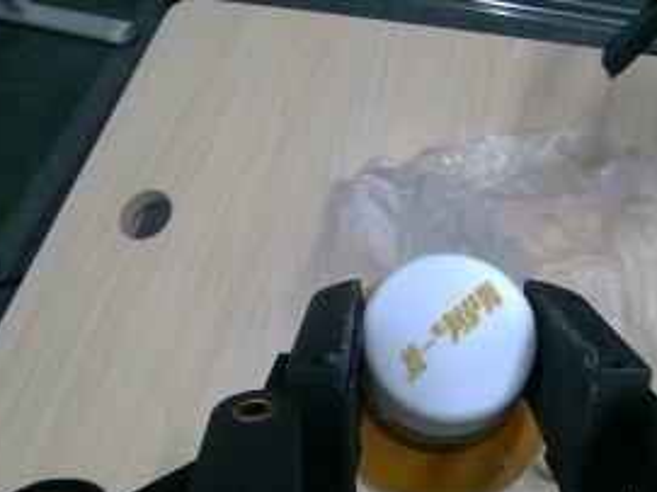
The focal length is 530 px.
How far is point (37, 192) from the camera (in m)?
1.363
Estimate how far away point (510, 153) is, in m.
0.425
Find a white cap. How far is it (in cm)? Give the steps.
Position in the image: (449, 347)
Endpoints: (449, 255), (449, 435)
Size in pixels = 435 - 255 = 180 px
True size: about 3.3 cm
Distance from the camera = focal length * true size / size in pixels = 530 * 3.3 / 180 = 9.7 cm
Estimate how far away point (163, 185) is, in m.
0.479
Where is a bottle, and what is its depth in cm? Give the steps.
Position in the image: (452, 442)
Endpoints: (365, 379), (522, 384)
Size in pixels = sqrt((522 - 365)^2 + (384 - 379)^2) = 157 px
True size: about 2.7 cm
Distance from the camera = focal length * true size / size in pixels = 530 * 2.7 / 157 = 9.1 cm
